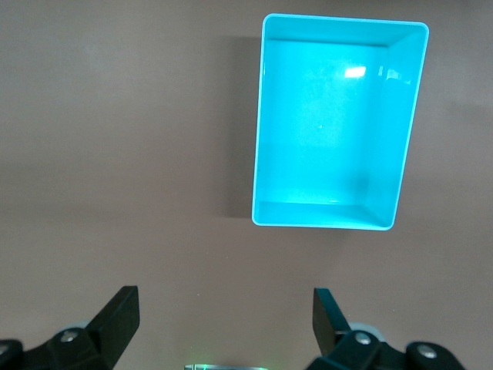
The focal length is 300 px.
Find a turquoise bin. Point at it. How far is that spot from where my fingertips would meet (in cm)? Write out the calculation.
Where the fingertips would meet: at (228, 294), depth ≈ 16.4 cm
Turquoise bin: at (337, 89), depth ≈ 54.1 cm
Forward = object depth - fingertip depth = 54.1 - 16.4 = 37.7 cm
Right of the fingertips ≈ 17.4 cm
Down from the fingertips ≈ -23.7 cm
Distance = √(forward² + right² + down²) = √(37.7² + 17.4² + (-23.7)²) = 47.8 cm
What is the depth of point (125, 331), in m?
0.134
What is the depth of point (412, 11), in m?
0.511
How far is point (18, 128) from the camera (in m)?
0.553
